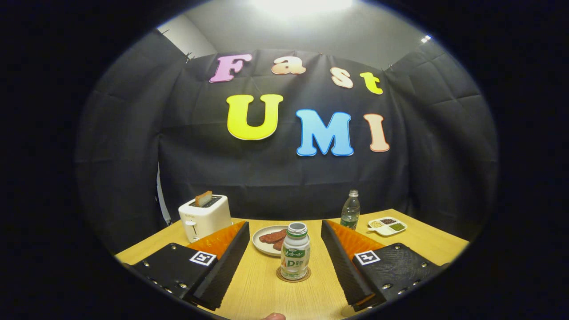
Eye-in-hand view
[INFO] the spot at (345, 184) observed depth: 74 cm
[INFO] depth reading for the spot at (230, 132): 66 cm
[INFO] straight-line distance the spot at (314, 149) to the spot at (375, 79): 88 cm
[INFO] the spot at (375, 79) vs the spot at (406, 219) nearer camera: the spot at (406, 219)
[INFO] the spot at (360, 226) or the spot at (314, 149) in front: the spot at (360, 226)
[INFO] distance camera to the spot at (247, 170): 67 cm
